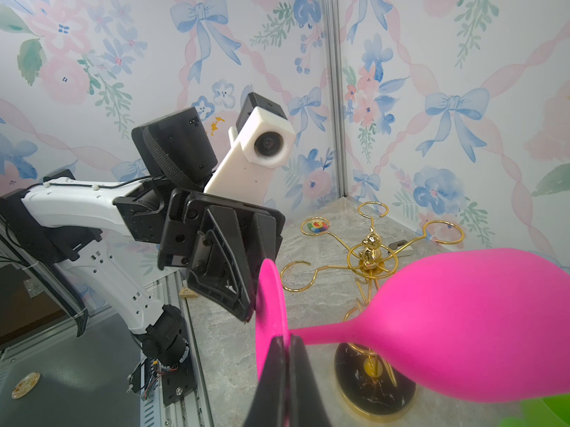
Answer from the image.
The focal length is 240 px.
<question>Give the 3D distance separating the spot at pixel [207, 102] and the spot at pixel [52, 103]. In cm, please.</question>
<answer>about 33.5 centimeters</answer>
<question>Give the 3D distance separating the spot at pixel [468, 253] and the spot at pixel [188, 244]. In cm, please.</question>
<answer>about 19.3 centimeters</answer>
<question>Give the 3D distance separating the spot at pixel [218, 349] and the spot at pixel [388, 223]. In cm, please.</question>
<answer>about 64.5 centimeters</answer>
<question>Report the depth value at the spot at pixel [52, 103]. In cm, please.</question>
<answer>about 54.5 centimeters</answer>
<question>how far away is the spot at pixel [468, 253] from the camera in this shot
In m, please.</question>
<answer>about 0.137 meters</answer>
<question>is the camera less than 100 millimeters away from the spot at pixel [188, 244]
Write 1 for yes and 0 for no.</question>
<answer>0</answer>
